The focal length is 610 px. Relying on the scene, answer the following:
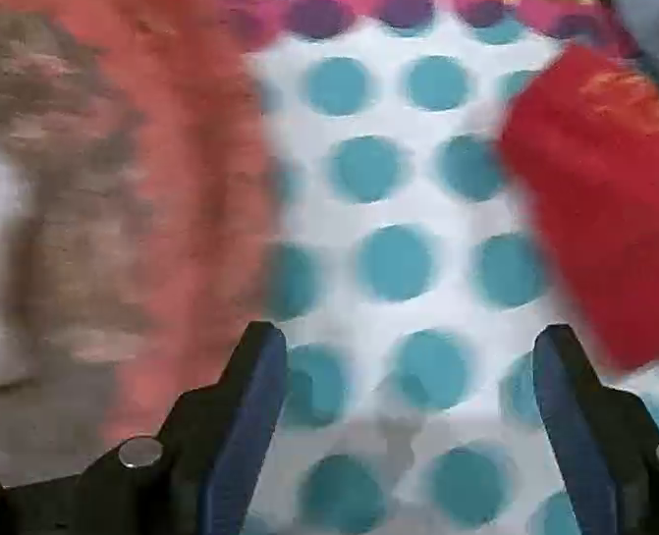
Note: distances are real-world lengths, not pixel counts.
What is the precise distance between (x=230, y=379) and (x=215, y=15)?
0.120 metres

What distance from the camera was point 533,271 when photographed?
0.592ft

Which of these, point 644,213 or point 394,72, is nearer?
point 644,213

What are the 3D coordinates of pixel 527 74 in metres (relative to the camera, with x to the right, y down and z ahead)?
(0.072, -0.070, 0.204)

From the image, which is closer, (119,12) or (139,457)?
(139,457)

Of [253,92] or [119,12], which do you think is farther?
[119,12]

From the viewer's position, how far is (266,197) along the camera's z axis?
5.95 inches

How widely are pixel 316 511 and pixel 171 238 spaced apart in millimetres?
93

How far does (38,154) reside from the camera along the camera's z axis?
19.9cm

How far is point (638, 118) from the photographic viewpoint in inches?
5.79

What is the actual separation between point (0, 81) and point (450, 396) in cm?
20.4

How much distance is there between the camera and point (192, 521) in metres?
0.074

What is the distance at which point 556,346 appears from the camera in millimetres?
103

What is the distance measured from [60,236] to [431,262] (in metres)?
0.122

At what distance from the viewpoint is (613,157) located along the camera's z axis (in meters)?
0.146

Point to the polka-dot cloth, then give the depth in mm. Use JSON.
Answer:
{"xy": [418, 282], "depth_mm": 181}

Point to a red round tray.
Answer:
[184,47]

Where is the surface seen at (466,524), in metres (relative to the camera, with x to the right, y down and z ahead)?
(0.036, 0.074, 0.158)

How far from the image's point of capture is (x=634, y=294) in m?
0.140
